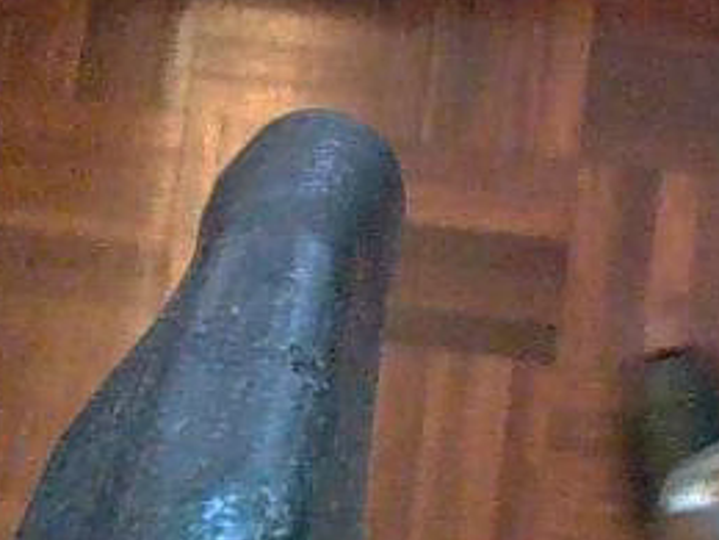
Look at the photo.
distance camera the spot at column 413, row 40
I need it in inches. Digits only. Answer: 27
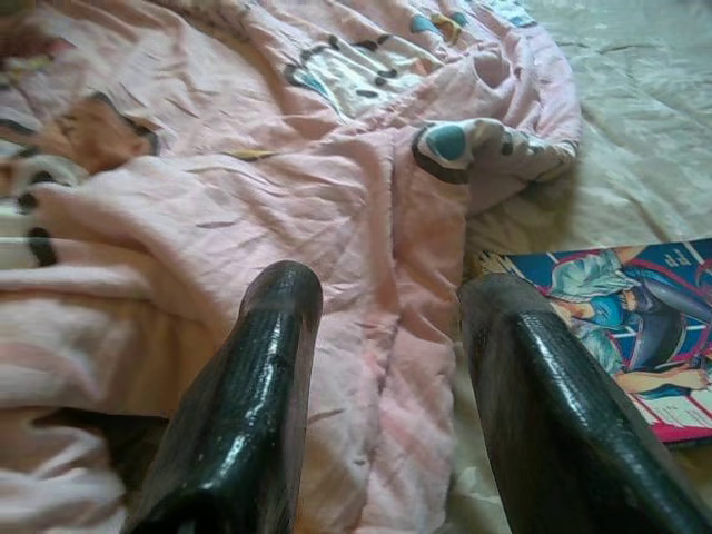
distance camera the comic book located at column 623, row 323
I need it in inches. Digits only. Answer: 12
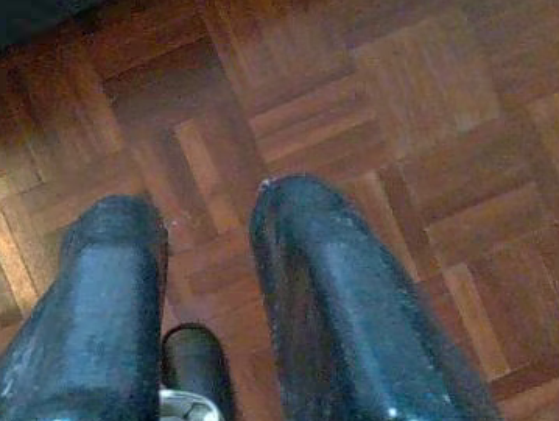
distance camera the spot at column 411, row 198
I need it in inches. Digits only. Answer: 29
